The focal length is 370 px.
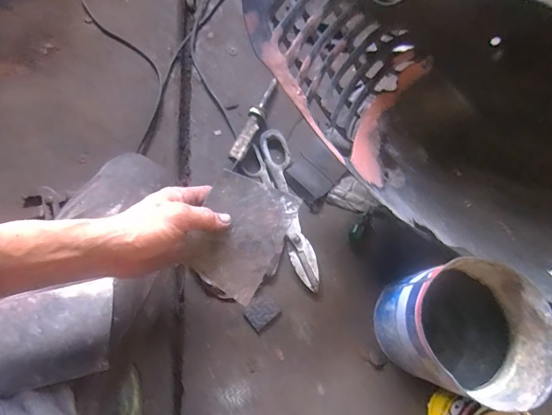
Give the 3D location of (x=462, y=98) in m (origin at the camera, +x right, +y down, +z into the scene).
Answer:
(0.321, -0.187, 0.639)

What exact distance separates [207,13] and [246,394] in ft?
2.299

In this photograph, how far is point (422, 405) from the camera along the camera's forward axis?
591 millimetres

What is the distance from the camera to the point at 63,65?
70.3cm

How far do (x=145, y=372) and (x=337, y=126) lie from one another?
18.65 inches

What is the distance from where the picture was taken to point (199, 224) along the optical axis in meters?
0.343

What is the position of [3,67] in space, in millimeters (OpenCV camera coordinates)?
(-512, -263, 700)

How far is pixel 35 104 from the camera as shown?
68.3 centimetres

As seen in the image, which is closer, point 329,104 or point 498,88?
point 329,104

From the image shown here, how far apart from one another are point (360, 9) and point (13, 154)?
25.13 inches

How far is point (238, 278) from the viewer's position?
1.233 ft

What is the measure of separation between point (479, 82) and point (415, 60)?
0.110 m

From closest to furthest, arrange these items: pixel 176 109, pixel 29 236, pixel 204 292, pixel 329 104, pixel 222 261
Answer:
pixel 29 236 → pixel 222 261 → pixel 329 104 → pixel 204 292 → pixel 176 109

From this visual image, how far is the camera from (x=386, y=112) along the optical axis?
632 millimetres

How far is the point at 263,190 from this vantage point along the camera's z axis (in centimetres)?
38.2

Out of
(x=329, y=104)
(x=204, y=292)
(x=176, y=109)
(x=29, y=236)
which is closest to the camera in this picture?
(x=29, y=236)

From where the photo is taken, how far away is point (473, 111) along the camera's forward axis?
643mm

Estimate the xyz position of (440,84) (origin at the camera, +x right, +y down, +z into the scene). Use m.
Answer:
(0.281, -0.211, 0.638)

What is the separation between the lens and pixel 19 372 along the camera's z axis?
0.347 m

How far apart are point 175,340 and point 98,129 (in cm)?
39.0

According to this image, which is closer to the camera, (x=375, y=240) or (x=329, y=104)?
(x=329, y=104)

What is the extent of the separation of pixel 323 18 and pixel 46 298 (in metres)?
0.480

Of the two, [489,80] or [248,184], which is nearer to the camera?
[248,184]
